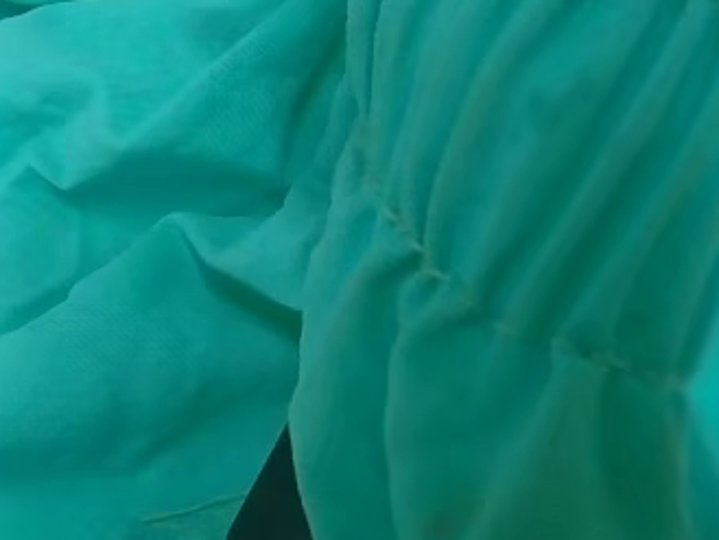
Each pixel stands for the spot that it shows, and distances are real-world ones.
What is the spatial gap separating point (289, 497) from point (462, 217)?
0.99 inches

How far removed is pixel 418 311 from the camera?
0.217 ft

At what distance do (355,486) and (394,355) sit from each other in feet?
0.033

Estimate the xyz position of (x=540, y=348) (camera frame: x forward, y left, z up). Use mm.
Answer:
(62, -13, -6)

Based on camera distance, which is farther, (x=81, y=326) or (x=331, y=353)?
(x=81, y=326)

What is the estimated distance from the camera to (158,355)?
10.9cm

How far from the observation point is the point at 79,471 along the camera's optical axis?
10.9cm

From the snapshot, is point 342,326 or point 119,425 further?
point 119,425

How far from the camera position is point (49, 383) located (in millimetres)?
110

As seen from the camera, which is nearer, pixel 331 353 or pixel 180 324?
pixel 331 353

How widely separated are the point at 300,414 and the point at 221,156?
0.057m

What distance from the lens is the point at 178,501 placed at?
105mm

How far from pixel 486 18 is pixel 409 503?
37 millimetres

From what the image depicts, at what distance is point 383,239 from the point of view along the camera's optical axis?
0.070 metres

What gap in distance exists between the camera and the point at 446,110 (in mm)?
68

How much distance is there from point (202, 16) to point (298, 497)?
84 mm

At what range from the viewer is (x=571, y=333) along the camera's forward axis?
62mm

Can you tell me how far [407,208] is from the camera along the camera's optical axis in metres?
0.070

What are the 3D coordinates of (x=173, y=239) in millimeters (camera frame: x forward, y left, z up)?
(115, 25, 4)

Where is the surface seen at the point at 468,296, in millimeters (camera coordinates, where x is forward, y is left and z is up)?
(65, -8, -2)
